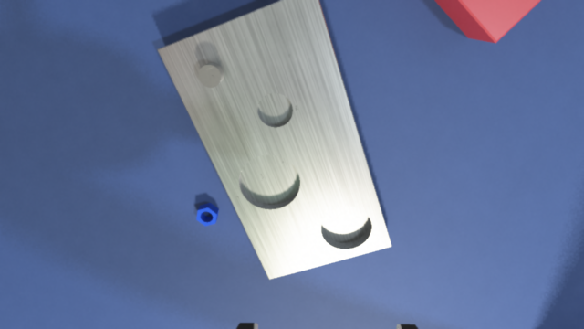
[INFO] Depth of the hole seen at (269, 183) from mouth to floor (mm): 6
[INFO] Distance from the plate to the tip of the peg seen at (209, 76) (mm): 8
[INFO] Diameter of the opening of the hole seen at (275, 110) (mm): 20
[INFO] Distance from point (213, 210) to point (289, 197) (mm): 52
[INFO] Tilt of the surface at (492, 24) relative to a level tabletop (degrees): 0
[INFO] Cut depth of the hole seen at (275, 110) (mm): 4
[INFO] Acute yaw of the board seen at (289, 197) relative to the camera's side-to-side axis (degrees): 70
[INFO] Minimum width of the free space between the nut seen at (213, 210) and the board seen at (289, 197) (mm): 15
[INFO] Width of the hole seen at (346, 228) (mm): 33
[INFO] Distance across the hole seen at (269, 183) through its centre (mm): 38
